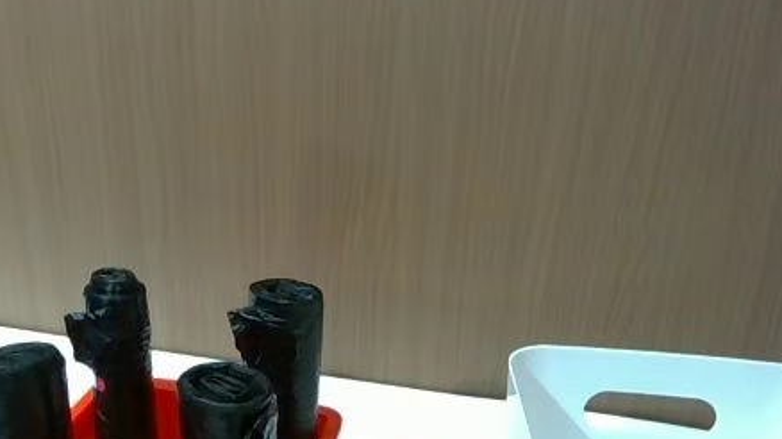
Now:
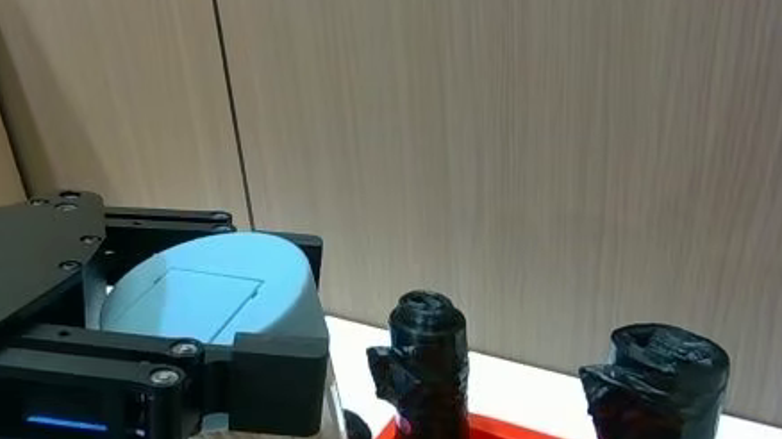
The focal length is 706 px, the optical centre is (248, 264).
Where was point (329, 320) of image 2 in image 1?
[37, 336]
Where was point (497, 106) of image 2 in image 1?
[176, 137]
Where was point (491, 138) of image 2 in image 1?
[173, 164]
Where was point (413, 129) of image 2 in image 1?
[109, 156]
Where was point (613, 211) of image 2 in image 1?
[265, 222]
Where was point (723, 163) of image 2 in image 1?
[334, 182]
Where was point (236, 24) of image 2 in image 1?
out of view
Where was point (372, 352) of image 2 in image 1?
[68, 318]
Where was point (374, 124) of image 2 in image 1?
[75, 151]
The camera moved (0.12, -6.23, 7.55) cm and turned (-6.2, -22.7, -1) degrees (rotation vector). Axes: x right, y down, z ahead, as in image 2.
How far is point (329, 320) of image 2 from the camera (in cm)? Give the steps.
Match in image 1: (37, 336)
Lens distortion: small
With the camera's turn undone = (37, 336) rotated by (6.2, 22.7, 1) degrees = (323, 256)
Parallax in y = 256 − 320 = -64 px
Pixels from centre = 256 − 264 = -8 px
Depth = (focal length × move down − pixels from centre × move ahead) ÷ parallax = (706 × (-6.23) − (-8) × 7.55) ÷ (-64) = (-4398.38 − (-60.4)) ÷ (-64) = -4337.98 ÷ (-64) = 67.8 cm
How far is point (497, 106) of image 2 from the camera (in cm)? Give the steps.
Match in image 1: (176, 137)
Lens distortion: small
With the camera's turn undone = (176, 137) rotated by (6.2, 22.7, 1) degrees = (468, 50)
Parallax in y = 50 − 106 = -56 px
Pixels from centre = 50 − 264 = -214 px
Depth = (focal length × move down − pixels from centre × move ahead) ÷ parallax = (706 × (-6.23) − (-214) × 7.55) ÷ (-56) = (-4398.38 − (-1615.7)) ÷ (-56) = -2782.68 ÷ (-56) = 49.7 cm
